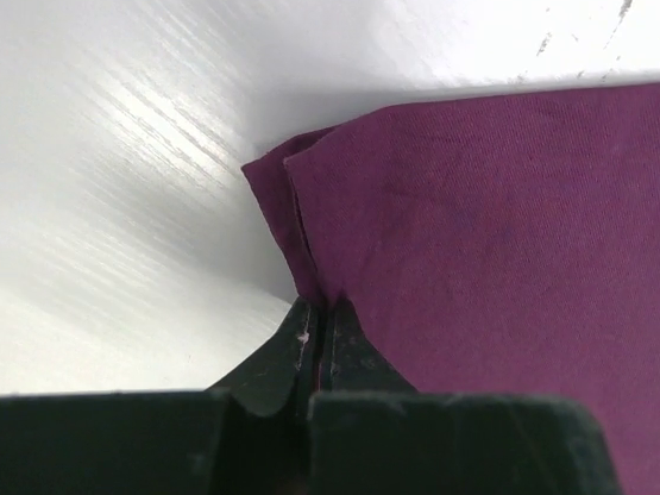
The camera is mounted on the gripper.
- the surface at (308, 137) ↔ the surface at (613, 25) distance: 81 mm
- depth reading for the surface at (10, 185): 129 mm
- depth to the surface at (56, 8): 109 mm
